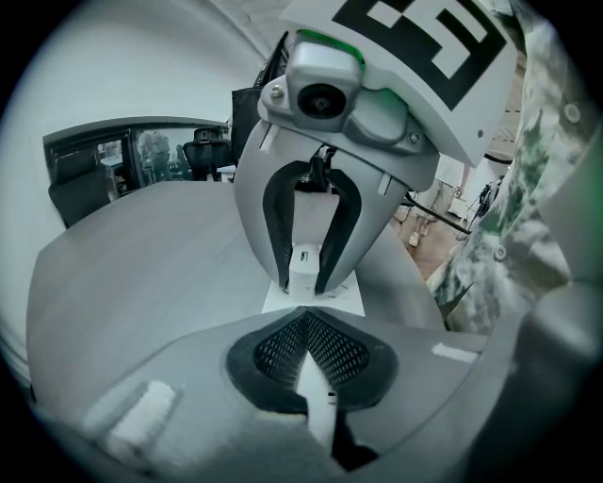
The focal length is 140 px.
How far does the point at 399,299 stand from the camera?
14.4 centimetres

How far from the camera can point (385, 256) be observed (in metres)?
0.212

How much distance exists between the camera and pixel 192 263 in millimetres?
152

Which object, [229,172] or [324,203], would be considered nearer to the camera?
[324,203]

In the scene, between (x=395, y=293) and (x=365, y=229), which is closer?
(x=365, y=229)

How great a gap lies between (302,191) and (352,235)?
0.380 m

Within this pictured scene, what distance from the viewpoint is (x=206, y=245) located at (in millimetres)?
184

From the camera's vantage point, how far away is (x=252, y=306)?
122 millimetres

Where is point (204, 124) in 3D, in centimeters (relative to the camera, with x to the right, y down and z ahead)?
(-128.9, -153.9, 134.8)

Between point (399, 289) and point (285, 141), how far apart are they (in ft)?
0.657

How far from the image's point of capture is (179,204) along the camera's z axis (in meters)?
0.296

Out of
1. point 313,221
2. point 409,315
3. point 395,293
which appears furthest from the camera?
point 313,221

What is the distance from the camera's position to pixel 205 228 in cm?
21.9

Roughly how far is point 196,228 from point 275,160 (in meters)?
0.216

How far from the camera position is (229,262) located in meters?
0.163

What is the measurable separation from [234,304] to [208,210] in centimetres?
24.4

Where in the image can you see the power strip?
(303, 274)

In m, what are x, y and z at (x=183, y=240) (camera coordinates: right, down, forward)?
(-0.187, 0.000, 0.186)
